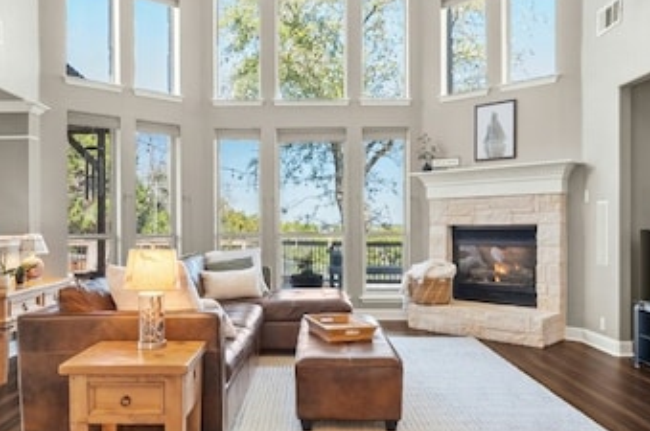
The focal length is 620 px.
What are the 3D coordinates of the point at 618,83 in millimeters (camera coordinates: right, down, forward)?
(2630, -1184, 5675)

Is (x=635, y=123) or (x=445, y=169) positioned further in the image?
(x=445, y=169)

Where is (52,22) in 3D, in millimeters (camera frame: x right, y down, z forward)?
(-2861, -2029, 6447)

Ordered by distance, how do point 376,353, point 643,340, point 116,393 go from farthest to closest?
point 643,340
point 376,353
point 116,393

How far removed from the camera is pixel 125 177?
7084mm

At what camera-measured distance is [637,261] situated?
5.67 meters

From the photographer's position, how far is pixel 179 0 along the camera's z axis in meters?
7.62

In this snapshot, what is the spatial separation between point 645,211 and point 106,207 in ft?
18.2

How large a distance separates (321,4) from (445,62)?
1749mm

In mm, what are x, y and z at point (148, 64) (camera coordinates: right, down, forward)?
(-2143, -1833, 7475)

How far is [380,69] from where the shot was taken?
311 inches

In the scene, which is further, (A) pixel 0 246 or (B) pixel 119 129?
(B) pixel 119 129

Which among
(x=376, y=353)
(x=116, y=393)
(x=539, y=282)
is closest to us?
(x=116, y=393)

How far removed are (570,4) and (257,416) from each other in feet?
17.4

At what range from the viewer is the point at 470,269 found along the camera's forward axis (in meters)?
7.28

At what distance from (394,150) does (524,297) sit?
7.87 feet

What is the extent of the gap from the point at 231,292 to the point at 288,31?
371cm

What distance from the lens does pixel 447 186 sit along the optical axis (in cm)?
733

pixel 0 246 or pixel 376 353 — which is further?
pixel 0 246

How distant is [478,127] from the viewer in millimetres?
7214

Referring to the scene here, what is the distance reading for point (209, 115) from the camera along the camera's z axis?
775cm

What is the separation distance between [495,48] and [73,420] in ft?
20.2

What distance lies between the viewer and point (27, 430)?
308 centimetres
